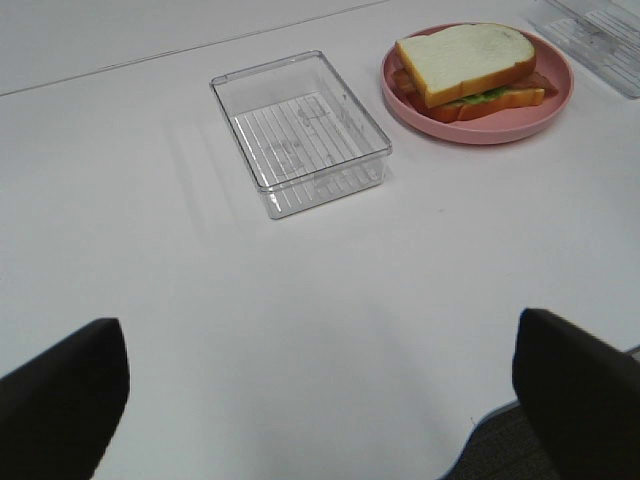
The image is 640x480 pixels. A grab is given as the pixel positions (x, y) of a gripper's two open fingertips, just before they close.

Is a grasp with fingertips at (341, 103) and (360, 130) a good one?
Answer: No

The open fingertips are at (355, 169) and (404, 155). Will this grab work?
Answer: No

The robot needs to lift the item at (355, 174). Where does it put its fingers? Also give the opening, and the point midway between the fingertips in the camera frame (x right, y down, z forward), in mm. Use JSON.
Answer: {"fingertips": [[327, 118], [373, 113]], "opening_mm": 51, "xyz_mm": [35, -111, 537]}

